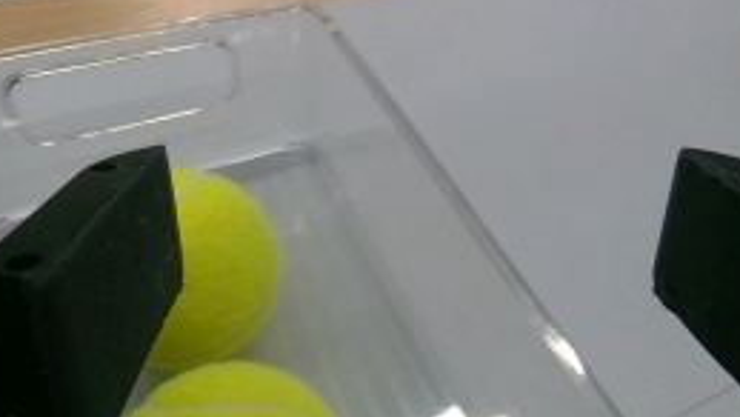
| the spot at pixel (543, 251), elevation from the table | 0 mm |
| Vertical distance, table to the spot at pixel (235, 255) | 48 mm |
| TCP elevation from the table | 130 mm |
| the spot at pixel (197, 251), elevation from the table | 54 mm |
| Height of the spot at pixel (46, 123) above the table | 36 mm |
